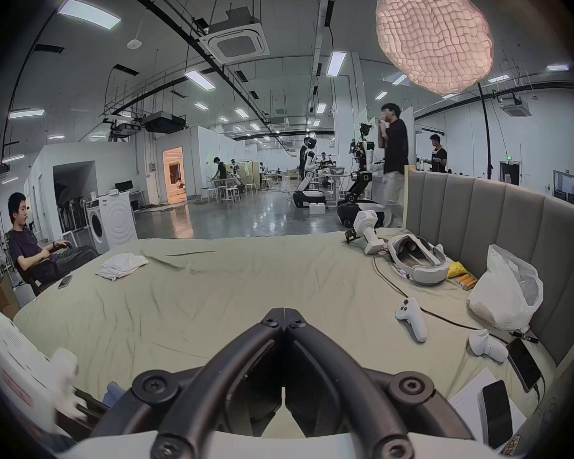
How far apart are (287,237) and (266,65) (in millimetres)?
6859

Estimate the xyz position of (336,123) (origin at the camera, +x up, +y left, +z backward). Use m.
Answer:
(3.421, -1.610, -5.244)

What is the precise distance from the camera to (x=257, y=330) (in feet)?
0.26

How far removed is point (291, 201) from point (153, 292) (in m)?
4.46

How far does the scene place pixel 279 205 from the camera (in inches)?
174.55

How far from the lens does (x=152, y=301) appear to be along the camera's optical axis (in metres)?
0.48

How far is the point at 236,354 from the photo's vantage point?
0.06 m

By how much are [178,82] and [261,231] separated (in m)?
4.76

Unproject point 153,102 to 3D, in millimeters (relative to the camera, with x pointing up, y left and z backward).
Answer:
(4797, 5045, -4731)

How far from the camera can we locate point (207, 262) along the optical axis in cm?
75.5

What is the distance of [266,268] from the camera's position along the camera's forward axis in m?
0.69

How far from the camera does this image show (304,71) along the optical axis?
500.9 centimetres

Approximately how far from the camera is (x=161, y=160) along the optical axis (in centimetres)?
618.8

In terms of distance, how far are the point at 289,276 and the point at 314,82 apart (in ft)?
23.41

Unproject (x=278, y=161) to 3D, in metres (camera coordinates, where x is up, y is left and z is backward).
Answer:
(2.619, 0.339, -6.840)

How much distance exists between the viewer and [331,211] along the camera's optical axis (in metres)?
3.63

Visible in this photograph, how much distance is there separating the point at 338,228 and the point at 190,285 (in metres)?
2.30

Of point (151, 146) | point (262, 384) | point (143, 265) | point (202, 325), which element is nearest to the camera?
point (262, 384)

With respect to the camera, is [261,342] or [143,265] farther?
[143,265]

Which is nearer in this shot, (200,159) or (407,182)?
(407,182)

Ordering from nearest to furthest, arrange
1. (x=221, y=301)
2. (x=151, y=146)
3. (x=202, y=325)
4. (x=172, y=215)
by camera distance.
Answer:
(x=202, y=325) < (x=221, y=301) < (x=172, y=215) < (x=151, y=146)

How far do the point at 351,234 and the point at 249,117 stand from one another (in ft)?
25.29

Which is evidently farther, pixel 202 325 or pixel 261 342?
pixel 202 325
